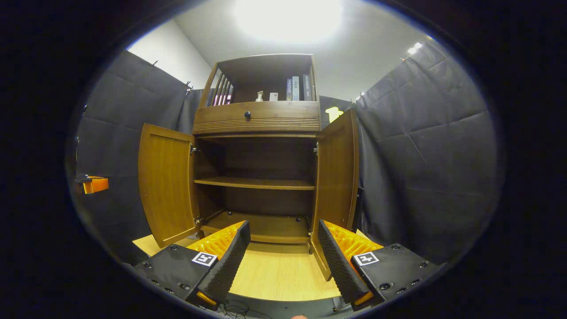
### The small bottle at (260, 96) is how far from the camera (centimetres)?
73.1 cm or so.

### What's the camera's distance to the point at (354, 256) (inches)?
Close to 2.5 in.

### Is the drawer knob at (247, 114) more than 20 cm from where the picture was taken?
Yes

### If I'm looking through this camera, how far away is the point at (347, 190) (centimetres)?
Approximately 25.6 cm.

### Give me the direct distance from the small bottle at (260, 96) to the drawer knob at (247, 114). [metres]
0.349 m or so.

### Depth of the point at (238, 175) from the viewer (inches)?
It's about 32.7 in away.

